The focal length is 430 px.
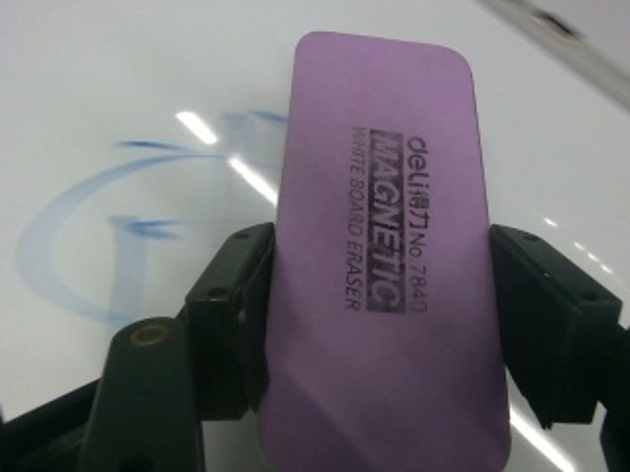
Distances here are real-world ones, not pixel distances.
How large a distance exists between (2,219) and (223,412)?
0.08 m

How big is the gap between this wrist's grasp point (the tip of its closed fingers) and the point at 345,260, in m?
0.03

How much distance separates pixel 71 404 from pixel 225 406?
2.2 cm

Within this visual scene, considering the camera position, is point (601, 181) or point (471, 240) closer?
point (471, 240)

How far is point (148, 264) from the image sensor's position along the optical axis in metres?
0.11

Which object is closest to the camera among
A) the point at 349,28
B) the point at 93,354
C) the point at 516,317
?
the point at 516,317

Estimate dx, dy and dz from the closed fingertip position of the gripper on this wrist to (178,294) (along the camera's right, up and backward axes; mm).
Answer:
(-50, -9, -1)

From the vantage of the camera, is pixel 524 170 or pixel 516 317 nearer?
pixel 516 317

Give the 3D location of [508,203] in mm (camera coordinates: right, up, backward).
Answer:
(64, 11, -138)

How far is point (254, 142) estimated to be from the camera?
0.13 m

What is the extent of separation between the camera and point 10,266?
11.0cm

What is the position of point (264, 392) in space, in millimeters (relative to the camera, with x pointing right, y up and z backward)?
(-9, -28, -78)

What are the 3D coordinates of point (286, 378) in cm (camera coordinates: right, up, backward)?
(-0.5, -2.6, -7.8)

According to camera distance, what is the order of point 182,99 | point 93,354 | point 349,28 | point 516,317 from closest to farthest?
point 516,317 < point 93,354 < point 182,99 < point 349,28

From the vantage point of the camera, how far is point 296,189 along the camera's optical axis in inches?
3.42

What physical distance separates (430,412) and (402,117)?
0.197 feet

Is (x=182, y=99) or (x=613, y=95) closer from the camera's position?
(x=182, y=99)

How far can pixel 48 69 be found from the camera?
133 millimetres

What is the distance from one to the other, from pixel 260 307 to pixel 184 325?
15mm

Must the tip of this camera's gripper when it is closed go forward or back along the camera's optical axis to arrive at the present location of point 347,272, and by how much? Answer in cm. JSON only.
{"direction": "back", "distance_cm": 3.0}

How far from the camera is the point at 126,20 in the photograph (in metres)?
0.14

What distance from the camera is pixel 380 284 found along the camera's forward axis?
3.21 inches

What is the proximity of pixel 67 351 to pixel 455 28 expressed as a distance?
0.554ft

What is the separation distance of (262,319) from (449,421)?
0.125 ft

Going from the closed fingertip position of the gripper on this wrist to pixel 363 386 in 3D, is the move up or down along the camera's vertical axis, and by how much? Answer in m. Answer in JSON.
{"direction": "down", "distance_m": 0.021}

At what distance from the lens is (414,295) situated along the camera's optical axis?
81 mm

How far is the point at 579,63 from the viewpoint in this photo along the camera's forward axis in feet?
0.55
